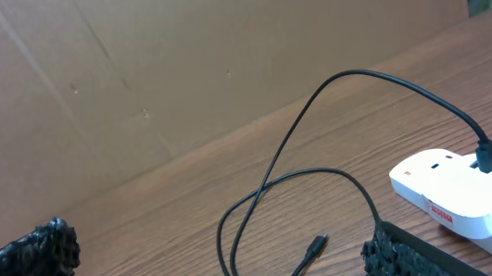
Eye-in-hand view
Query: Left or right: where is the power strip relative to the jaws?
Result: Right.
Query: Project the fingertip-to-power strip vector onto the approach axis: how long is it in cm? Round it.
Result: Approximately 11 cm.
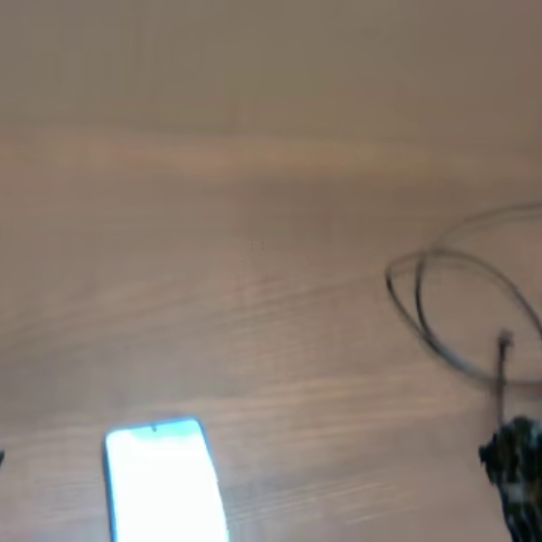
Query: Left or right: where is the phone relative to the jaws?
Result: Left.
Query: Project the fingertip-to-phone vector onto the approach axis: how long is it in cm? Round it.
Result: Approximately 18 cm.
